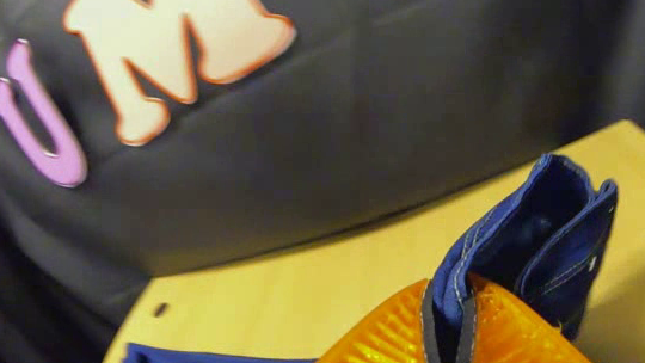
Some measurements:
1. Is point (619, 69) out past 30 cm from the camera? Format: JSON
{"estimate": true}
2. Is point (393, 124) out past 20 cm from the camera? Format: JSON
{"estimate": true}
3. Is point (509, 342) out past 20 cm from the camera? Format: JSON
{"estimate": false}
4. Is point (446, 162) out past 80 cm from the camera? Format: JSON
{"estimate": false}
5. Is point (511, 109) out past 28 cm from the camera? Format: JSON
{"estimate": true}
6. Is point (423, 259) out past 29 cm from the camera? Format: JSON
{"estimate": true}
